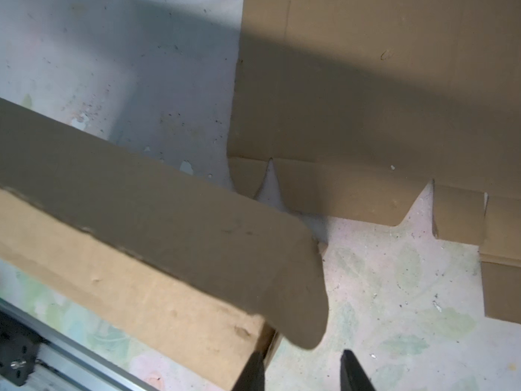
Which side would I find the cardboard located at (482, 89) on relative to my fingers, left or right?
right
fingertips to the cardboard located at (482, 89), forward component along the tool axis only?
19.1 centimeters
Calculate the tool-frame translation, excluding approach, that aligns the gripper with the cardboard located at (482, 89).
right by 17.0 centimeters, up by 8.4 centimeters
